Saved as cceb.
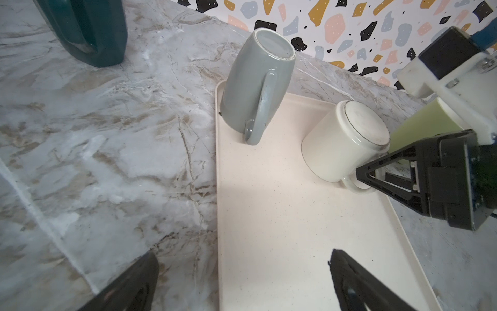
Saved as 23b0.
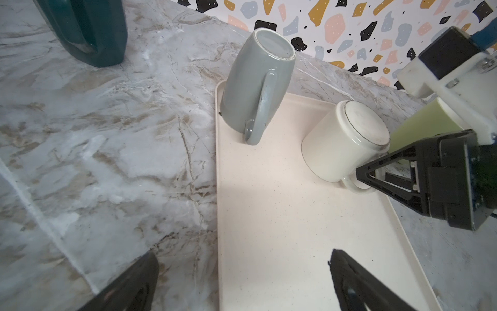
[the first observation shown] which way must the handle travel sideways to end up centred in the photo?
left
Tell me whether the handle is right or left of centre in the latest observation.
right
